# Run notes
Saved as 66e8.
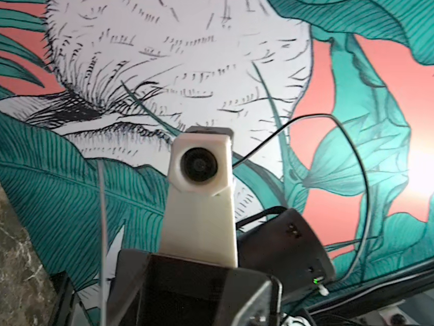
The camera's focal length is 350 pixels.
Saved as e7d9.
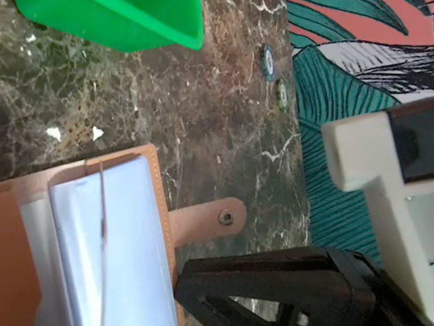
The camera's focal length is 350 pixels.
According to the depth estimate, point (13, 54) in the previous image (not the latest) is 23 inches from the camera.
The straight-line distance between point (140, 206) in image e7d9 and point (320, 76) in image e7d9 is 21 inches.
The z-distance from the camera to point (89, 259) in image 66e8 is 27 inches.
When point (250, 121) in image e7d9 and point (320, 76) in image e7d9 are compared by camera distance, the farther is point (320, 76) in image e7d9.
